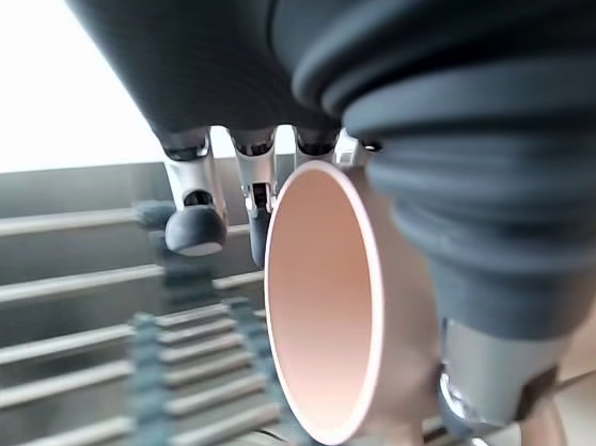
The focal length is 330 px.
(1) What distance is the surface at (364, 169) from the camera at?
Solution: 3 in
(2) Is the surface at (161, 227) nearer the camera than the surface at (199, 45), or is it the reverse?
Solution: the surface at (199, 45)
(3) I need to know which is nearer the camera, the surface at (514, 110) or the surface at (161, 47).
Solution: the surface at (514, 110)
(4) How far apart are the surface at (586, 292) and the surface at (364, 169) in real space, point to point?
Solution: 2 in
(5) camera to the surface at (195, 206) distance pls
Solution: 6 in
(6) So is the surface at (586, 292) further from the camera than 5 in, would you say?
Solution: no
